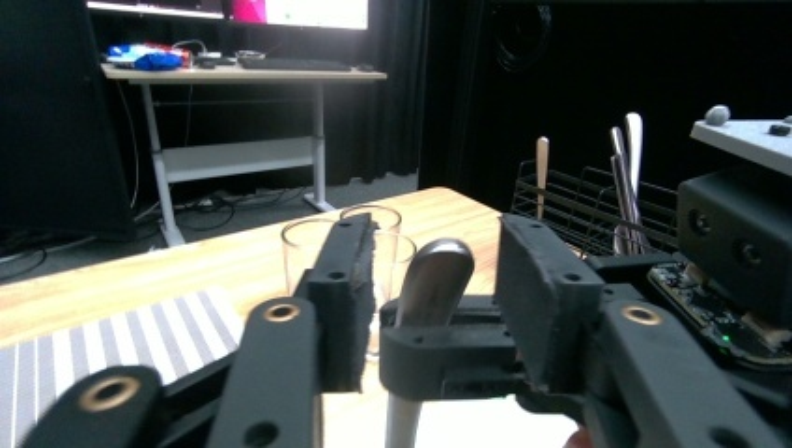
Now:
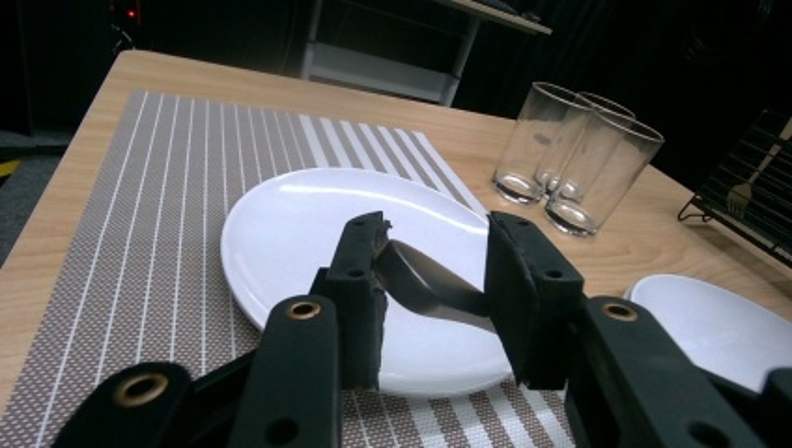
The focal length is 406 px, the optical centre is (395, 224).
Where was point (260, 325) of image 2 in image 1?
out of view
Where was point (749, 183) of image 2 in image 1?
hidden
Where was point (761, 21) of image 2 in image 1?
[545, 28]
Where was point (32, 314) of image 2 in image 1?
out of view
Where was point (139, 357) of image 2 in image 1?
out of view
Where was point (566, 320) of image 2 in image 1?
on the gripper
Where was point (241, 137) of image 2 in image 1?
out of view
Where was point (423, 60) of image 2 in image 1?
[282, 131]
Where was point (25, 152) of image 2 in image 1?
out of view
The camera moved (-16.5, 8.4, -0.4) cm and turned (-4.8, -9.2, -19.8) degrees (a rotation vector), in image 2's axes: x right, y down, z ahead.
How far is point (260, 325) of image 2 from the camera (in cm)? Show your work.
Same point in image 1: out of view, so can't triangulate
Estimated depth ≈ 18.3 cm
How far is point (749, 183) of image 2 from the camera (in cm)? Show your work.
Same point in image 1: hidden, so can't triangulate
Estimated depth ≈ 45.6 cm
